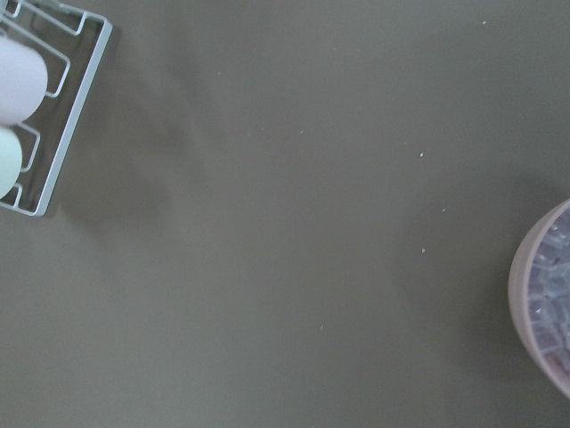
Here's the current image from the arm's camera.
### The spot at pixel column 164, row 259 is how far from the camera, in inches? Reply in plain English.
From the viewpoint of this photo, the spot at pixel column 164, row 259 is 17.0 in away.

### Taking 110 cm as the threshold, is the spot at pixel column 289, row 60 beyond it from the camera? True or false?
False.

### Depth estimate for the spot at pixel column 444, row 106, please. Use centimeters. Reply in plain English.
In camera coordinates, the spot at pixel column 444, row 106 has a depth of 42.3 cm.

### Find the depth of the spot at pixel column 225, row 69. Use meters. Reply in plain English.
The spot at pixel column 225, row 69 lies at roughly 0.440 m from the camera.

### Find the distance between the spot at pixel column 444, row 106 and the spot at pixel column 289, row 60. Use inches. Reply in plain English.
The direct distance between the spot at pixel column 444, row 106 and the spot at pixel column 289, row 60 works out to 6.6 in.

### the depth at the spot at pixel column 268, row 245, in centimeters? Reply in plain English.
The distance from the camera to the spot at pixel column 268, row 245 is 42.5 cm.

